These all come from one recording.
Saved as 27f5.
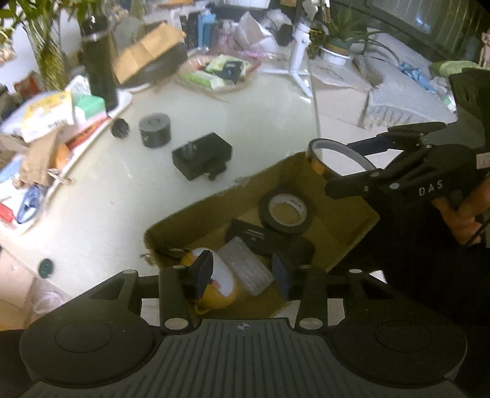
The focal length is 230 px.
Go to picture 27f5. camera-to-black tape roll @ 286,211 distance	31.3 cm
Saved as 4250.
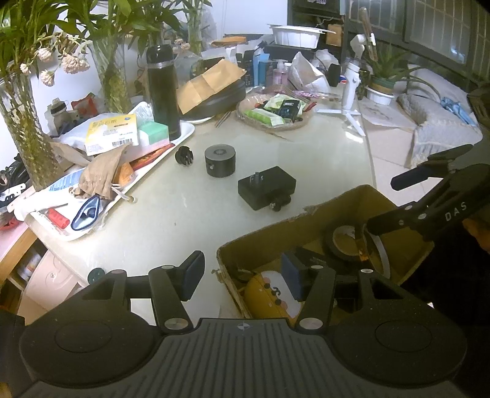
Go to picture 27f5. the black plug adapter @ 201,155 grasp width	9.2 cm
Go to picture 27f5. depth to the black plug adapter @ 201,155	33.9 cm
